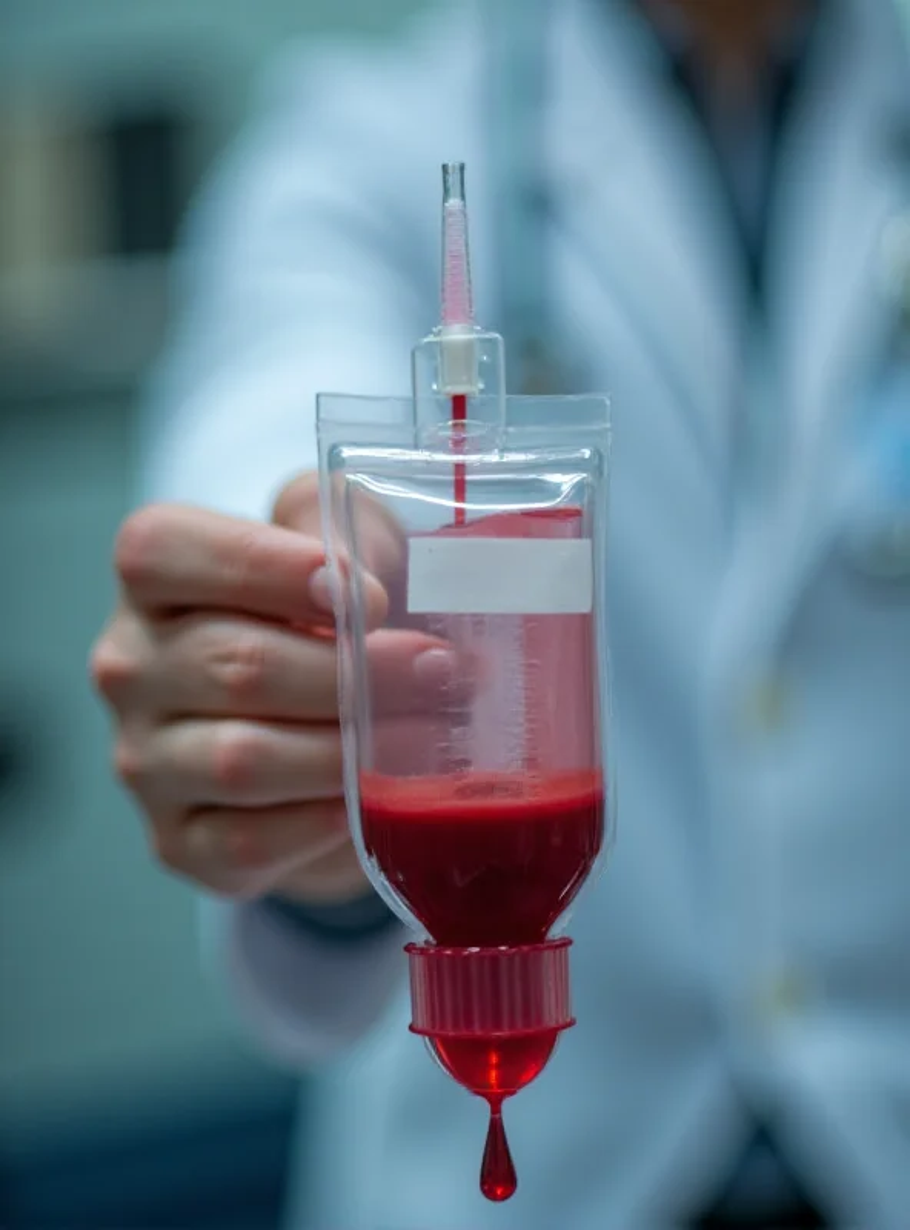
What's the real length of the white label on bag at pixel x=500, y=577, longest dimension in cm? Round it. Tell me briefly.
It's 5cm long.
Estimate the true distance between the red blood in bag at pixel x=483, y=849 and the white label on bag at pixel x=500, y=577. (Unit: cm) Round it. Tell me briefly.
Somewhere around 7cm.
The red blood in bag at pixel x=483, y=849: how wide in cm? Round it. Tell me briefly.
6cm
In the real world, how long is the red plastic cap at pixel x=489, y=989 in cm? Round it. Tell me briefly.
My estimate is 4cm.
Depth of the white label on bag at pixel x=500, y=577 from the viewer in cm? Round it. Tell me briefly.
Roughly 59cm from the viewpoint.
